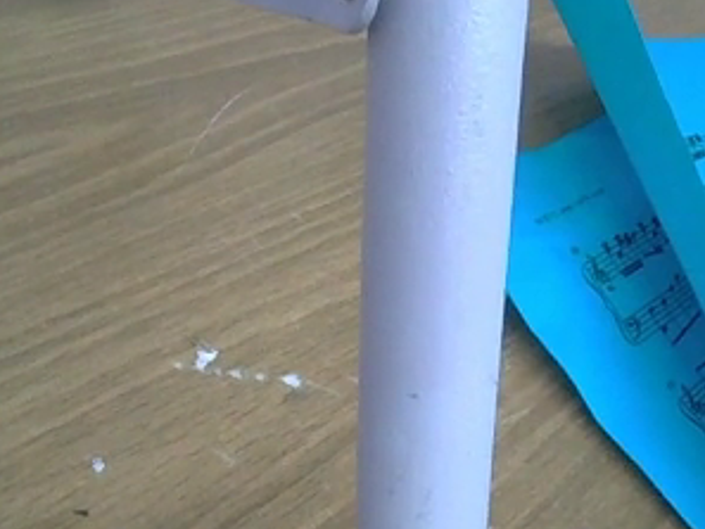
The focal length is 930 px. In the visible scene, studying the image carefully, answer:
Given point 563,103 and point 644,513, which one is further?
point 563,103

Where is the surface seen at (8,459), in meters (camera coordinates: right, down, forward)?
(-0.061, 0.035, 0.171)

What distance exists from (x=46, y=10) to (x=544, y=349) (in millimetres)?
145

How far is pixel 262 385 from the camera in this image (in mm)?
192

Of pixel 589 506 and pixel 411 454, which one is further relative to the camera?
pixel 589 506

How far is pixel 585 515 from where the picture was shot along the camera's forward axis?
191 mm

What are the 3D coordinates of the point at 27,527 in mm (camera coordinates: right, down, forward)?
(-56, 46, 164)

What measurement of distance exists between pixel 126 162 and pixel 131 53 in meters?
0.035

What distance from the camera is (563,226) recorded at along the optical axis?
8.99 inches

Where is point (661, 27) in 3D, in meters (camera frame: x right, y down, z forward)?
(0.102, -0.078, 0.306)

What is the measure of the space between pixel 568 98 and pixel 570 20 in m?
0.042

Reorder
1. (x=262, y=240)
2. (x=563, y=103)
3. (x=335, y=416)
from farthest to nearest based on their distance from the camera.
(x=563, y=103)
(x=262, y=240)
(x=335, y=416)

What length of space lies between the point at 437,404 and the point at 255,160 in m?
0.161

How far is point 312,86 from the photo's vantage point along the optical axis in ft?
0.812

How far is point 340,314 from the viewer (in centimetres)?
20.7

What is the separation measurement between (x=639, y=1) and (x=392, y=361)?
10.75 inches

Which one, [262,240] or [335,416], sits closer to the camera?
[335,416]

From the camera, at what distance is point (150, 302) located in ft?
0.648

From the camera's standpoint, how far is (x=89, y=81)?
229 mm

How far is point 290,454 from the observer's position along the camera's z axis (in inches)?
7.25

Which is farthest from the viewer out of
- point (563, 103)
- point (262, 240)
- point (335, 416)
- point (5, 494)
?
point (563, 103)

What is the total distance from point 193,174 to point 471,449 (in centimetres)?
15.6

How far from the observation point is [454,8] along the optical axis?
0.067 metres
